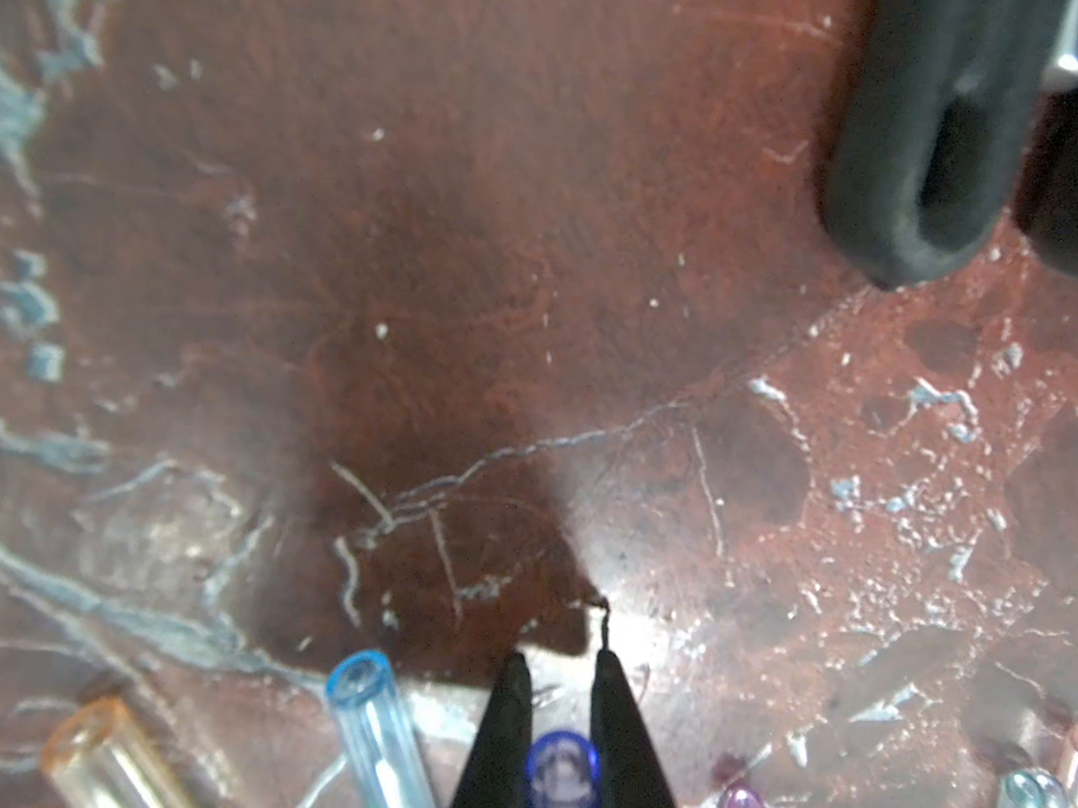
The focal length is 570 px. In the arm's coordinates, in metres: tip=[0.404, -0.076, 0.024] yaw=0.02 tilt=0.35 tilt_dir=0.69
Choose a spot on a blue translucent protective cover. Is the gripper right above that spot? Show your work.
Blue translucent protective cover: pixel (561, 781)
Going straight down, the gripper lands at: (559, 672)
Offset right in the picture: about -0.003 m
Offset up in the picture: about -0.005 m
Picture right, in the arm's axes = (cos(yaw), sin(yaw)) = (cos(0.02), sin(0.02)) = (1.000, 0.020)
Picture up, in the arm's axes = (-sin(yaw), cos(yaw)) = (-0.020, 1.000)
Move = offset right * picture right + offset up * picture up = -0.003 * (1.000, 0.020) + (-0.005) * (-0.020, 1.000) = (-0.003, -0.005) m
Goal = tip + move = (0.404, -0.076) + (-0.003, -0.005) = (0.401, -0.081) m
Length of the move = sqrt((-0.003)^2 + (-0.005)^2) = 0.006 m
Lined up (within 0.02 m)? 0.006 < 0.02, so yes
